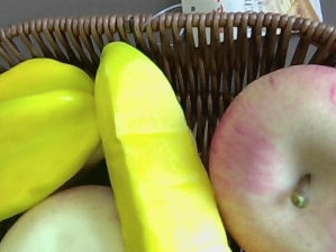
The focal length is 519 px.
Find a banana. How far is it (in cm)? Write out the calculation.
Pixel: (168, 210)
Endpoints: (116, 202), (207, 180)
Span in pixels = √((207 − 116)² + (202 − 180)²) = 94 px
Actual span ≈ 3.6 cm
Depth = focal length × actual span ÷ span in pixels = 519 × 3.6 ÷ 94 = 19.9 cm
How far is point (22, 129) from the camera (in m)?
0.223
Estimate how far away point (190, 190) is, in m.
0.193
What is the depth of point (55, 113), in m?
0.224
